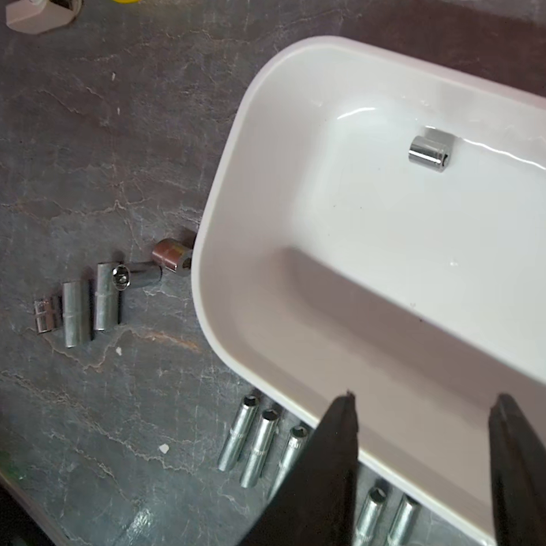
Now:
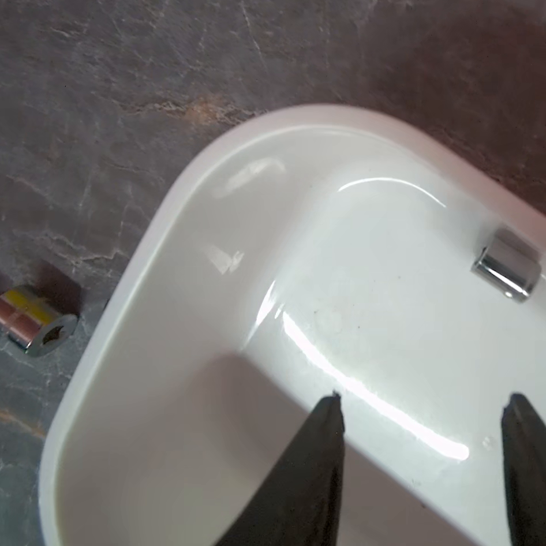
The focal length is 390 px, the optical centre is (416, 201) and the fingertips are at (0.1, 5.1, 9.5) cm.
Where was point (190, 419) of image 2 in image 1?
[267, 284]
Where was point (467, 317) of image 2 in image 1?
[412, 188]
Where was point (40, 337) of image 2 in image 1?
[181, 263]
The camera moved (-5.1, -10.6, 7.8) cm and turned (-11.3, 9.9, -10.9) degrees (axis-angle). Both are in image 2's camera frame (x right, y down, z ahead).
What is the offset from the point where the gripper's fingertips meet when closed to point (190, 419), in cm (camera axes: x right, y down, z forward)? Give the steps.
In image 1: (267, 284)
Lens distortion: small
With the camera's turn undone = (267, 284) rotated by (11.3, -9.9, 10.9) degrees = (180, 172)
Disparity in y = 172 - 419 = -247 px
Pixels from centre = 172 - 201 = -29 px
Depth = (focal length × move down - pixels from centre × move ahead) / disparity = (390 × (-10.6) - (-29) × 7.8) / (-247) = (-4134 - (-226.2)) / (-247) = -3907.8 / (-247) = 15.8 cm
Right of the camera ≈ -9.2 cm
Down from the camera ≈ 8.3 cm
Offset = (right, down, depth) - fingertips = (-9.2, 8.3, 15.8) - (0.1, 5.1, 9.5) = (-9.3, 3.2, 6.3) cm
Between the fingers? no
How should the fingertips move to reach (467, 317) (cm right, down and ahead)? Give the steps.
In image 1: (412, 188)
Lens distortion: small
With the camera's turn undone = (412, 188) rotated by (11.3, -9.9, 10.9) degrees = (353, 102)
Disparity in y = 102 - 317 = -215 px
Pixels from centre = 102 - 201 = -99 px
Depth = (focal length × move down - pixels from centre × move ahead) / disparity = (390 × (-10.6) - (-99) × 7.8) / (-215) = (-4134 - (-772.2)) / (-215) = -3361.8 / (-215) = 15.6 cm
Right of the camera ≈ 2.0 cm
Down from the camera ≈ 4.3 cm
Offset = (right, down, depth) - fingertips = (2.0, 4.3, 15.6) - (0.1, 5.1, 9.5) = (1.9, -0.8, 6.1) cm
Between the fingers? no
